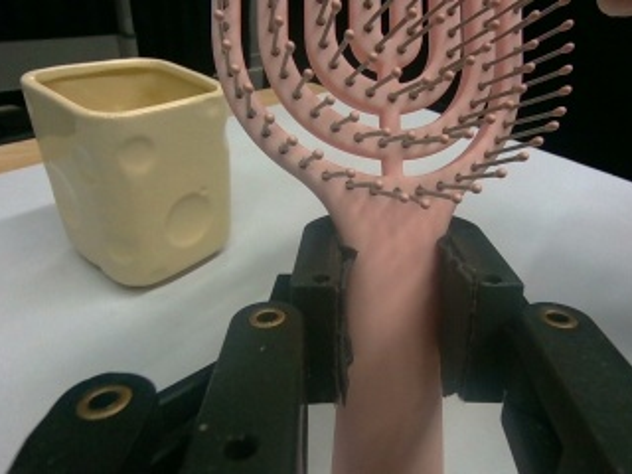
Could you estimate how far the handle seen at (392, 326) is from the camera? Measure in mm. ~92 millimetres
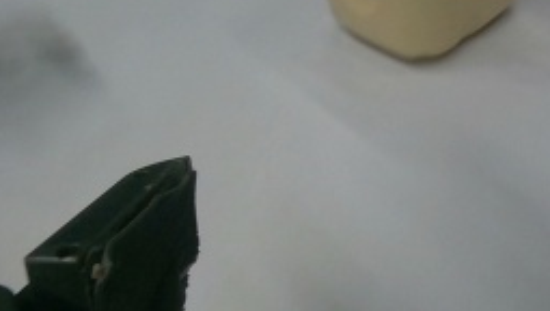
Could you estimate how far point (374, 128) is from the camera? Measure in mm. ~209 millimetres
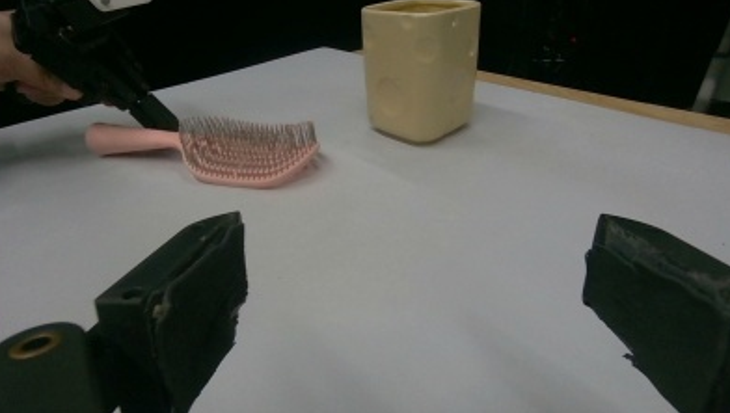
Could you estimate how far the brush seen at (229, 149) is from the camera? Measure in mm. ~347 millimetres
